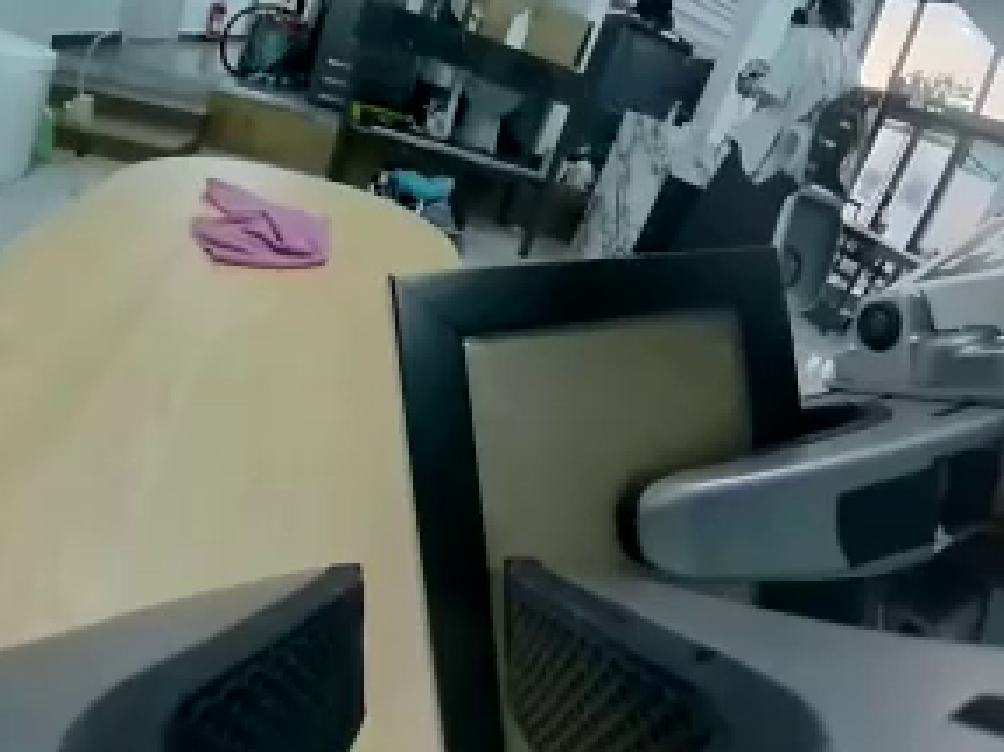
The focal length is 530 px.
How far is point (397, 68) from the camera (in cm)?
256.8
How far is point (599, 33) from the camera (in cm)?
258.7
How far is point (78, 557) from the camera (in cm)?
21.4
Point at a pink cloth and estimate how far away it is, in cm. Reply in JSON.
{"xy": [260, 229], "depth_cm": 57.0}
